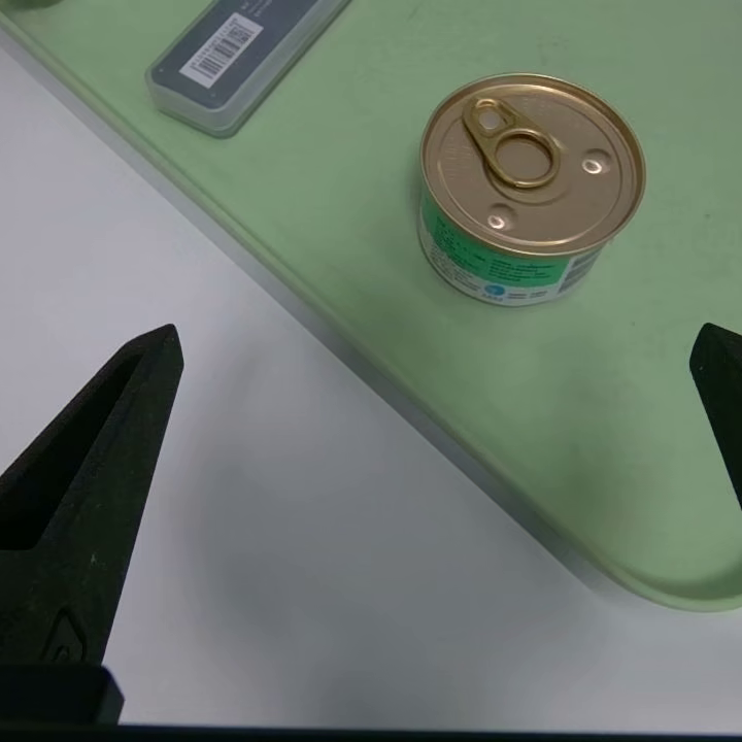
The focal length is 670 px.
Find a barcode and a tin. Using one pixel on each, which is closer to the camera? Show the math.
Barcode: pixel (217, 55), depth: about 23.9 cm
Tin: pixel (533, 166), depth: about 20.0 cm
Comparison: 20.0 < 23.9
Closer to the camera: tin
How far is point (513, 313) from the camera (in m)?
0.217
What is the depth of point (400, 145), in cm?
24.2
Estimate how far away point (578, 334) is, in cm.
21.5
